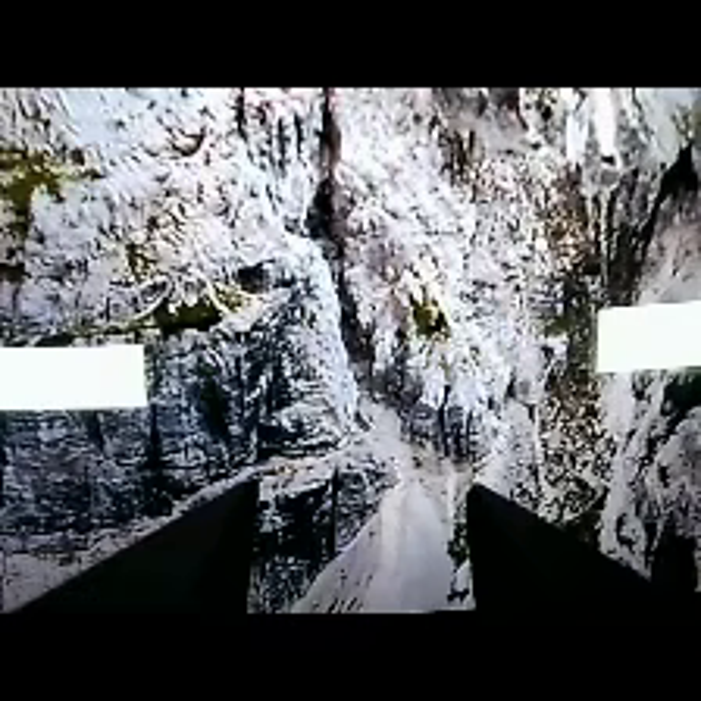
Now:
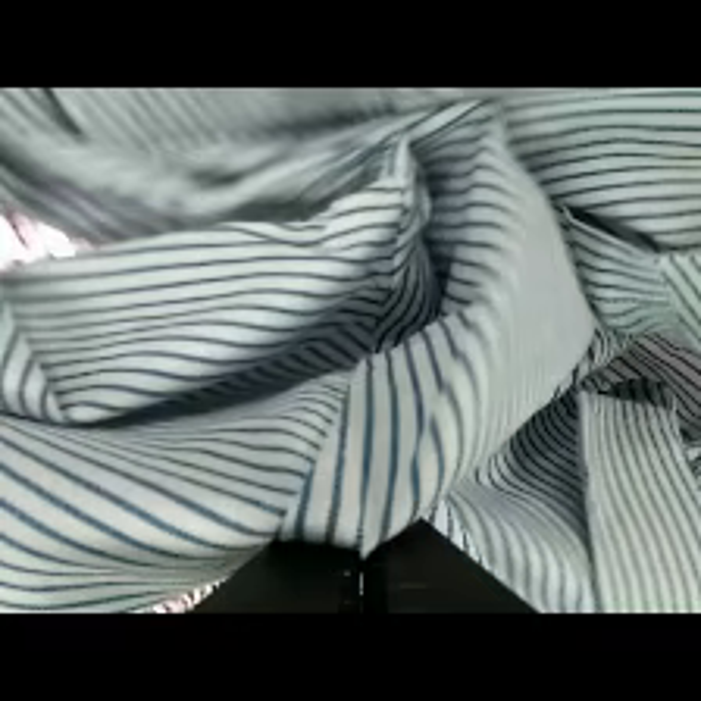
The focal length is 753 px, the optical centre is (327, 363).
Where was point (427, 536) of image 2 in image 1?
on the gripper
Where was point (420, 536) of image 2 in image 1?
on the gripper
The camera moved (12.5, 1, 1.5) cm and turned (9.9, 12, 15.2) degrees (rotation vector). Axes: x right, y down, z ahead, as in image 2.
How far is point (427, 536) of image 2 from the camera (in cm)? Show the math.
Same point in image 1: it moves with the camera, so can't triangulate
Depth ≈ 10.3 cm
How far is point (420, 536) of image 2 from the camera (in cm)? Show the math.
Same point in image 1: it moves with the camera, so can't triangulate
Depth ≈ 10.3 cm
